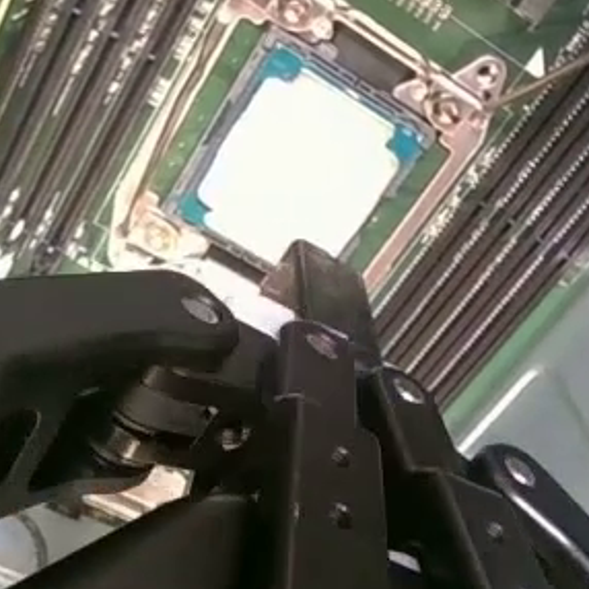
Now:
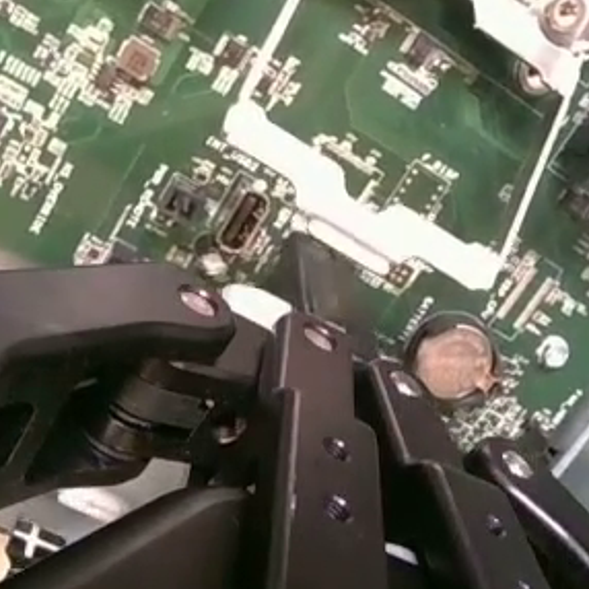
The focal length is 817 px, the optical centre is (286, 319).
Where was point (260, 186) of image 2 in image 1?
hidden
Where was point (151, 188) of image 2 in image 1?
hidden
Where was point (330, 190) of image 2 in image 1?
hidden
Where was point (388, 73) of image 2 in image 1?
hidden
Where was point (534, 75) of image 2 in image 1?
hidden
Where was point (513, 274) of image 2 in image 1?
hidden
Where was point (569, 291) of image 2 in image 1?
hidden
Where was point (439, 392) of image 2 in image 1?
hidden
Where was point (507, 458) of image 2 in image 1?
on the gripper
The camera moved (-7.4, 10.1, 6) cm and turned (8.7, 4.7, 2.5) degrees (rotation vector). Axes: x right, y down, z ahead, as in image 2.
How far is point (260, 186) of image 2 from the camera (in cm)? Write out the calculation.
In image 1: hidden, so can't triangulate
Depth by eye ≈ 18.4 cm
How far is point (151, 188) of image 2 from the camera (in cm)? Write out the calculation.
In image 1: hidden, so can't triangulate
Depth by eye ≈ 18.2 cm
